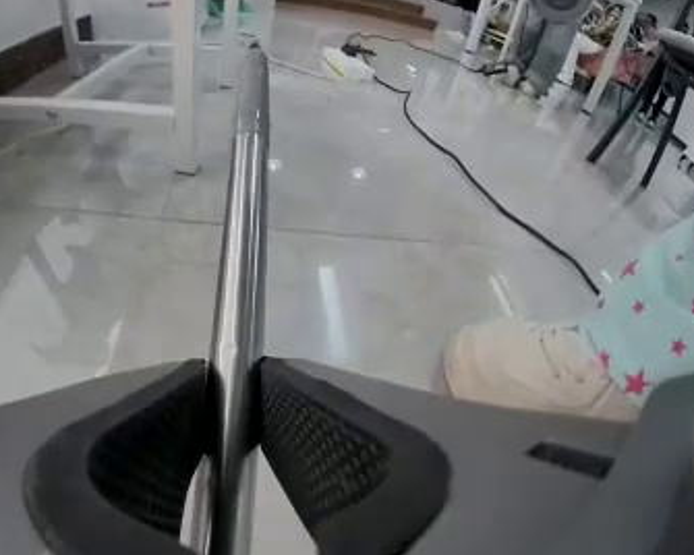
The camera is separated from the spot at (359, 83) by 0.69 m.
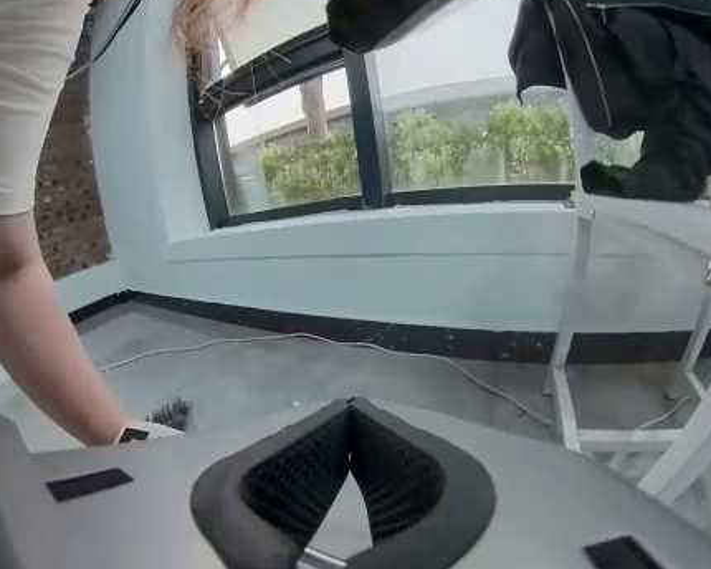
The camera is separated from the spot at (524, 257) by 0.48 m.
